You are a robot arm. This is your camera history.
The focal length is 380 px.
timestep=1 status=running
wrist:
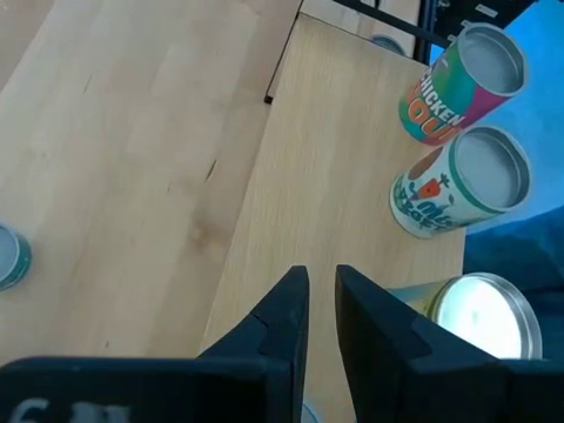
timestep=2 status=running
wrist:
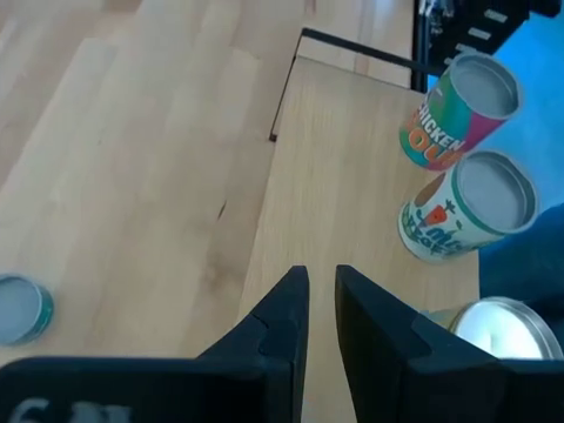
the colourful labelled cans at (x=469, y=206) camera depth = 25 cm
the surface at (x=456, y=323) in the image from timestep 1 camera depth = 20 cm
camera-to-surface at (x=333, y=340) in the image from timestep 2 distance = 28 cm
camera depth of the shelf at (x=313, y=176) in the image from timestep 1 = 31 cm
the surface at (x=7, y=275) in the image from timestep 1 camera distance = 34 cm
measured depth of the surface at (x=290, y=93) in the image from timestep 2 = 36 cm
